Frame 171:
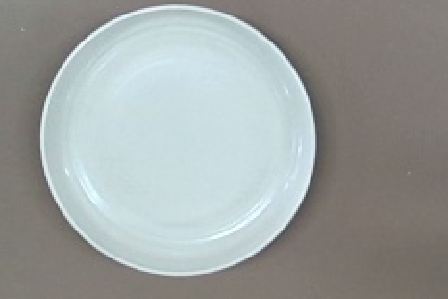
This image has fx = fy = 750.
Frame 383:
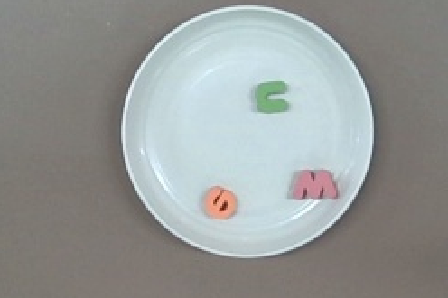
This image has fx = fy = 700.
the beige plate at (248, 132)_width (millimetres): 200
